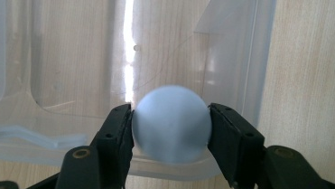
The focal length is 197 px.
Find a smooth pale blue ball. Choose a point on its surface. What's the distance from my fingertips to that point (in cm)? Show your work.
Where the fingertips would meet: at (167, 121), depth: about 11.4 cm
Smooth pale blue ball: at (172, 124), depth: about 9.1 cm
Ahead = object depth - fingertip depth = 9.1 - 11.4 = -2.3 cm
Right of the fingertips: about 0.0 cm
Down from the fingertips: about 0.0 cm
Straight-line distance = sqrt(ahead^2 + right^2 + down^2) = sqrt((-2.3)^2 + 0.0^2 + 0.0^2) = 2.3 cm
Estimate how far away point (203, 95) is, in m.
0.19
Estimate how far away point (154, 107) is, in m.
0.09
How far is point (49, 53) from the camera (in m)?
0.20
